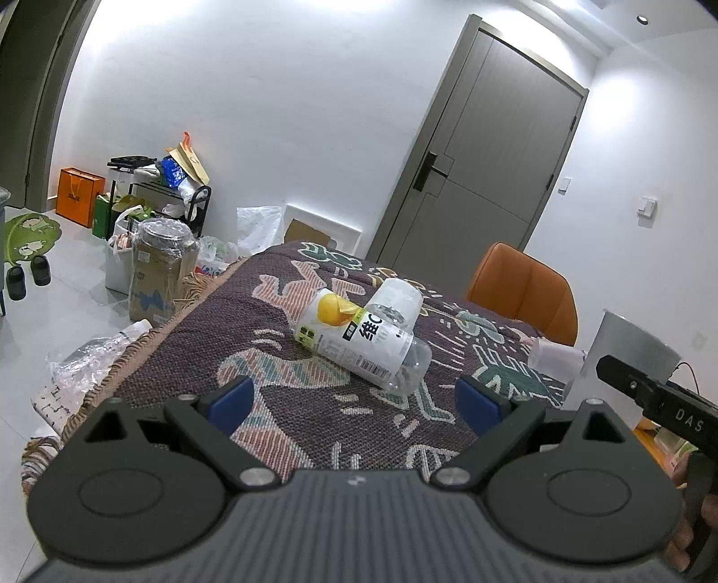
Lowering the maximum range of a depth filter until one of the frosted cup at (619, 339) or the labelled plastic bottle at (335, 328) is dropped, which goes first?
the labelled plastic bottle
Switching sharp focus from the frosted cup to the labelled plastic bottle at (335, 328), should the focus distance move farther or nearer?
farther
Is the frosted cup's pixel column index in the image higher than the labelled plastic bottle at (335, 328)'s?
yes
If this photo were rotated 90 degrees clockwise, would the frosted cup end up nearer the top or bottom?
bottom
